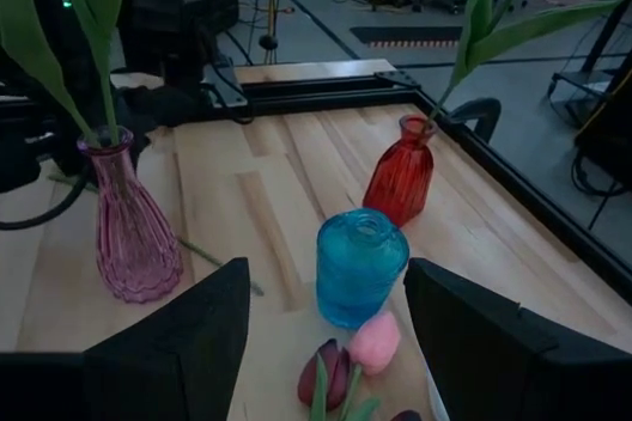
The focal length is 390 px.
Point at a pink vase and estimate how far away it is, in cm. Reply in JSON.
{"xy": [139, 260], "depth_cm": 30.7}
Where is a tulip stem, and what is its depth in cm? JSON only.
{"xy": [357, 368], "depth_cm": 28.1}
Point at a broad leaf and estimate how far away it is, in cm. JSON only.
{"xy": [553, 19], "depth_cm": 22.6}
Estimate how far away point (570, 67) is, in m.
2.844
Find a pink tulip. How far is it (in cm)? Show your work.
Location: (376, 341)
Edges: (361, 326), (391, 356)
Size in pixels = √((391 - 361)² + (356 - 326)²) = 42 px
True size ≈ 3.1 cm
Distance from the camera = focal length · true size / size in pixels = 390 · 3.1 / 42 = 28.8 cm
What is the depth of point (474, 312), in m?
0.073
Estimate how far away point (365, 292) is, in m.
0.286
